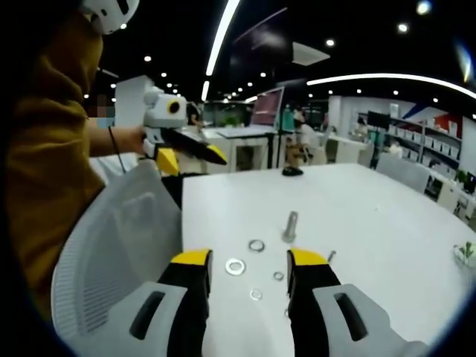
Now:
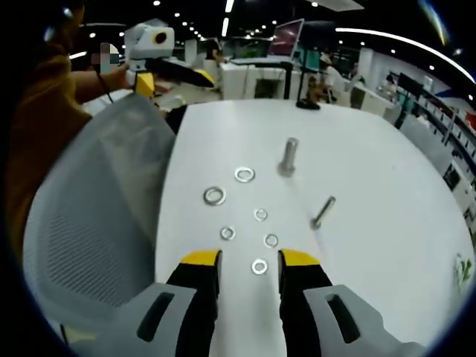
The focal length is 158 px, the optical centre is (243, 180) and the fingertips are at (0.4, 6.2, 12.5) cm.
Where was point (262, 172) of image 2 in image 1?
[269, 241]
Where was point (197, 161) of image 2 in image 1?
[210, 236]
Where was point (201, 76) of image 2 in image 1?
[213, 152]
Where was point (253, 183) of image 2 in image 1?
[264, 252]
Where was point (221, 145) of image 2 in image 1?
[228, 220]
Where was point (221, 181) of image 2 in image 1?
[237, 253]
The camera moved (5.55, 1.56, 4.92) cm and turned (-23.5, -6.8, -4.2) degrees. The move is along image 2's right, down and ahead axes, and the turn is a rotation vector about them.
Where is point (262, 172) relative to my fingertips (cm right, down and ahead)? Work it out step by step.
In image 1: (269, 241)
Lens distortion: too large to triangulate
Depth by eye: about 28.0 cm
Right of the camera = (x - centre x) * depth / focal length = (262 - 243) * 28.0 / 158 = 3.4 cm
Down from the camera = (y - centre y) * depth / focal length = (172 - 180) * 28.0 / 158 = -1.4 cm
Offset = (right, down, depth) - fingertips = (3.4, -1.4, 28.0) - (0.4, 6.2, 12.5) = (3.0, -7.6, 15.5) cm
Between the fingers? no
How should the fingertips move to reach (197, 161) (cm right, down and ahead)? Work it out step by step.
In image 1: (210, 236)
Lens distortion: small
Corrected for the turn = (210, 236) rotated by (23.5, 6.8, 4.2) degrees = (229, 167)
Shift in x = 229 - 197 = 32 px
Pixels from centre = 229 - 243 = -14 px
Depth = (focal length * move right - pixels from centre * move ahead) / shift = (158 * 5.55 - (-14) * 4.92) / 32 = (876.9 - (-68.88)) / 32 = 945.78 / 32 = 29.6 cm
Right of the camera: about -9.0 cm
Down from the camera: about -3.8 cm
Offset = (right, down, depth) - fingertips = (-9.0, -3.8, 29.6) - (0.4, 6.2, 12.5) = (-9.4, -10.0, 17.1) cm
Between the fingers? no
